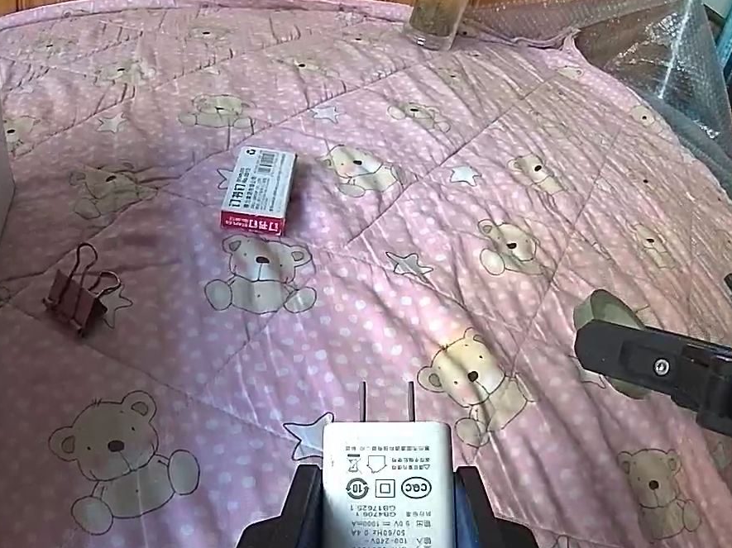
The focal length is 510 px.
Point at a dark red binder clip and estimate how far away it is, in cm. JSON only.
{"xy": [78, 297], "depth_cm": 21.7}
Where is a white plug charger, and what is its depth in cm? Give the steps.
Pixel: (389, 516)
Edges: (324, 494), (453, 491)
Size in the image = √((453 − 324)² + (494 − 491)²) = 129 px
True size ≈ 2.9 cm
Distance from the camera = focal length × true size ÷ size in the image = 510 × 2.9 ÷ 129 = 11.5 cm
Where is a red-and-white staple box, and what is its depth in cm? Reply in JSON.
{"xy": [259, 191], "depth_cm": 28.8}
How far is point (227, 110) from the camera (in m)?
0.366
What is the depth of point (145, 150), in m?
0.309
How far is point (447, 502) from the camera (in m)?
0.110
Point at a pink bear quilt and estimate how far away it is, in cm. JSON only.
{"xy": [470, 160], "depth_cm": 40.0}
